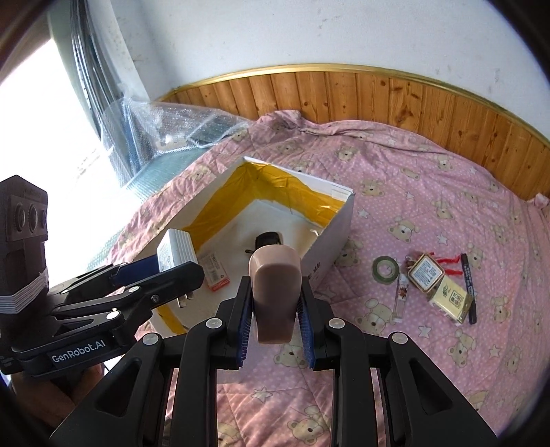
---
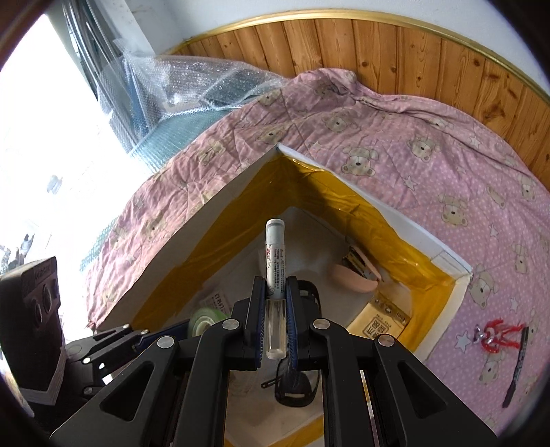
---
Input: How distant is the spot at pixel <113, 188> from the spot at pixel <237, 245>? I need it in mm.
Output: 570
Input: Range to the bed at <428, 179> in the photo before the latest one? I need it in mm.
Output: 399
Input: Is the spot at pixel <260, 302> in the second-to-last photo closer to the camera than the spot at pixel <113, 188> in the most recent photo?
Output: yep
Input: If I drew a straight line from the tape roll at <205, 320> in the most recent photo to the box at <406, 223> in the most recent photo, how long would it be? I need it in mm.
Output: 170
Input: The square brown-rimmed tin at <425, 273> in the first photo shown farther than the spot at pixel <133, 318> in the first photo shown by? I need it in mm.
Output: 165
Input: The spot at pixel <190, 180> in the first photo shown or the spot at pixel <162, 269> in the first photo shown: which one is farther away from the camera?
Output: spot at pixel <190, 180> in the first photo shown
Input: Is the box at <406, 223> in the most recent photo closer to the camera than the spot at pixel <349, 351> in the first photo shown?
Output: nope
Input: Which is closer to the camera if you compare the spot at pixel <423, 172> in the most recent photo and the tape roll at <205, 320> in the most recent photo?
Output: tape roll at <205, 320> in the most recent photo
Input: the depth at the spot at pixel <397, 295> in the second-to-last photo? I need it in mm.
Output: 278
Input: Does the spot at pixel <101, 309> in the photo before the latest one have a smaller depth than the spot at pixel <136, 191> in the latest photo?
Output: yep
